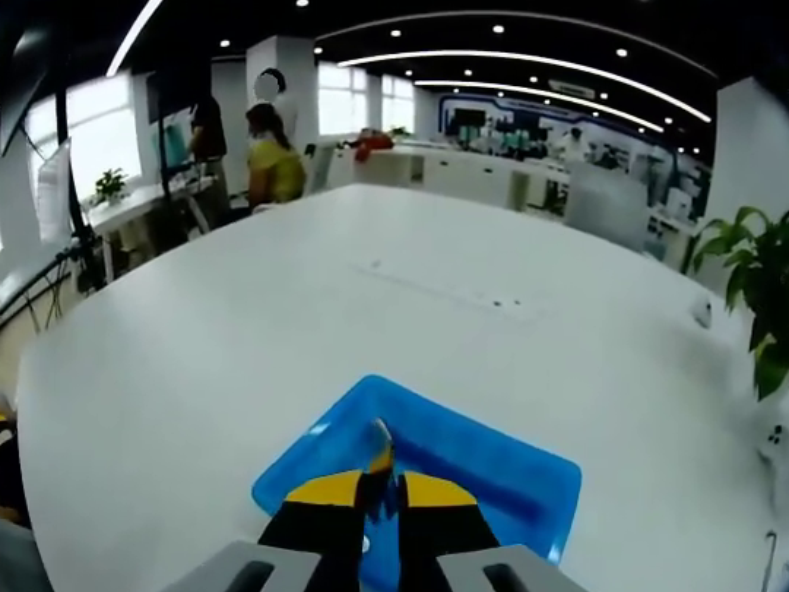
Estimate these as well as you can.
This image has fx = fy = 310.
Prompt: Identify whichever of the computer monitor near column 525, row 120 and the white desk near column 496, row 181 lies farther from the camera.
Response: The computer monitor is farther.

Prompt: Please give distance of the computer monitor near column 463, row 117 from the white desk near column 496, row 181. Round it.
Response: That's roughly 325 cm.

